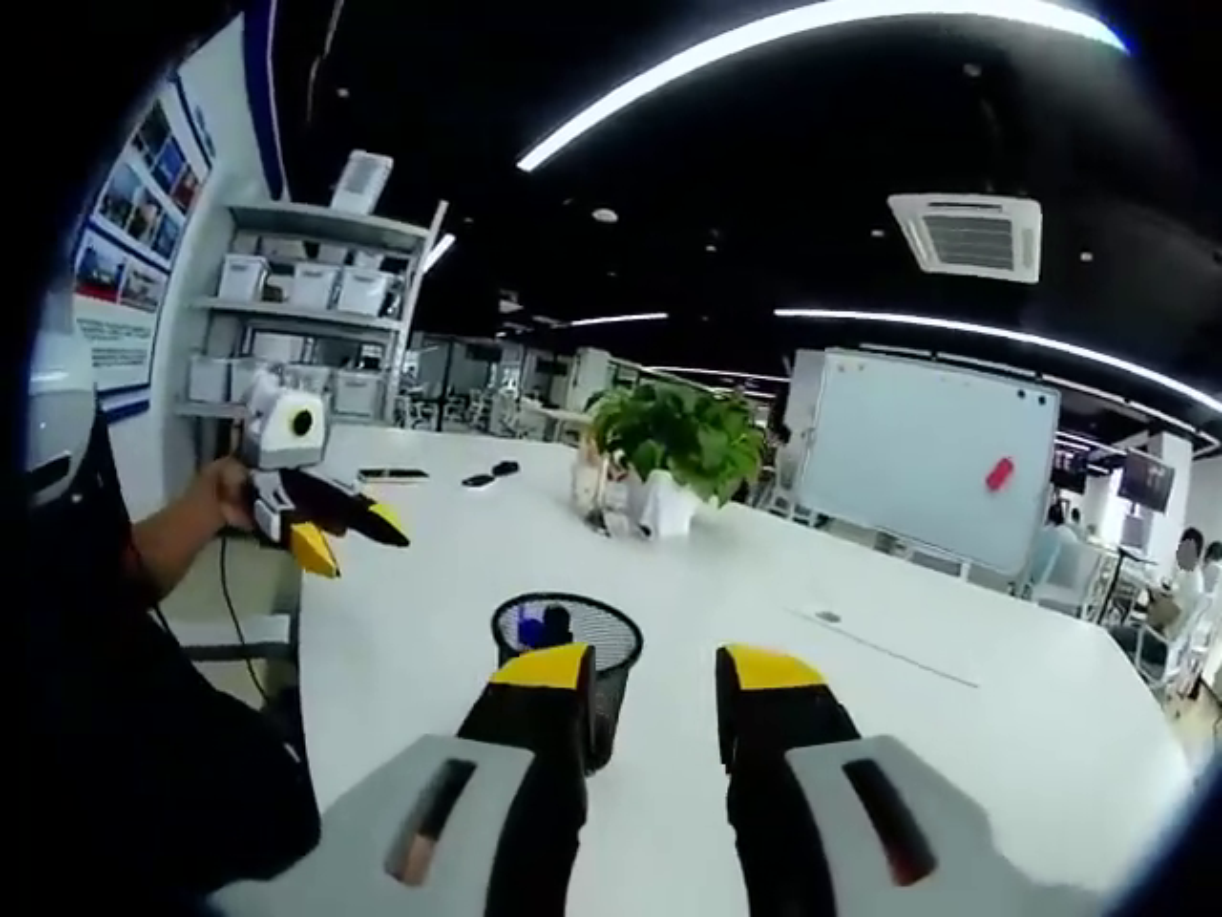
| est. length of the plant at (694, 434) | 357mm |
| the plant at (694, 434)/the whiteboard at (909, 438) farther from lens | the whiteboard |
